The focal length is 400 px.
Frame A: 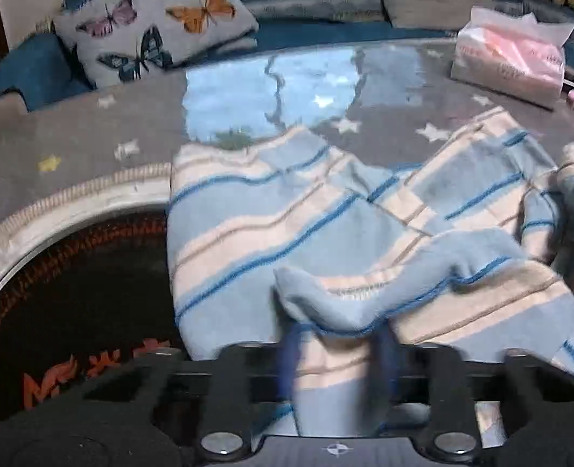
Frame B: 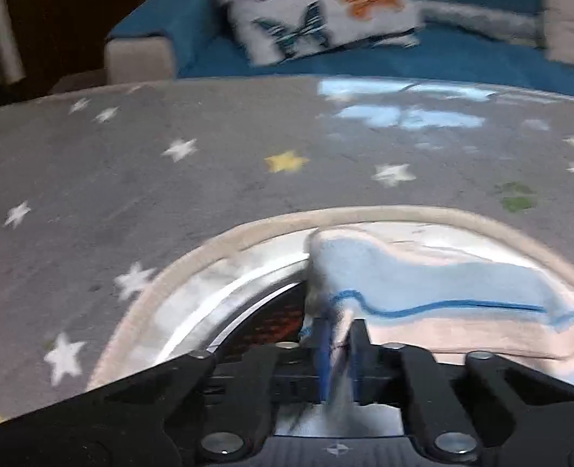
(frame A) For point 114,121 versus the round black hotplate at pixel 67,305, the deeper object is point 114,121.
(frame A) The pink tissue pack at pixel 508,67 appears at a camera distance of 33.6 centimetres.
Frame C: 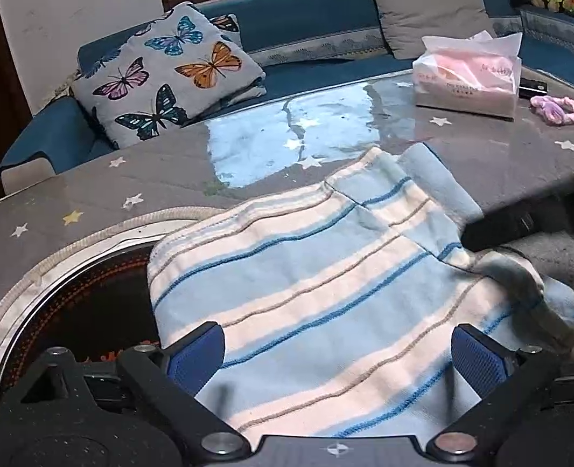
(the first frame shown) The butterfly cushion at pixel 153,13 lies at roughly 114.8 centimetres from the camera.
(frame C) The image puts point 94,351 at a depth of 24.6 centimetres.
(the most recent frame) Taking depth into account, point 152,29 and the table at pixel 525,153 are 148.6 centimetres apart.
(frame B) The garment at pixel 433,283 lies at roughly 17.1 centimetres from the camera.
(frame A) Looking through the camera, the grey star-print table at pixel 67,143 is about 32.0 centimetres away.
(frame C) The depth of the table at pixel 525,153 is 33.1 centimetres.
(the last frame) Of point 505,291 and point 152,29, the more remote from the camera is point 152,29.
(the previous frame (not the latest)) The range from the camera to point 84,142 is 31.2 centimetres.
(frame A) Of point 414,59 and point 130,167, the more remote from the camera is point 414,59.
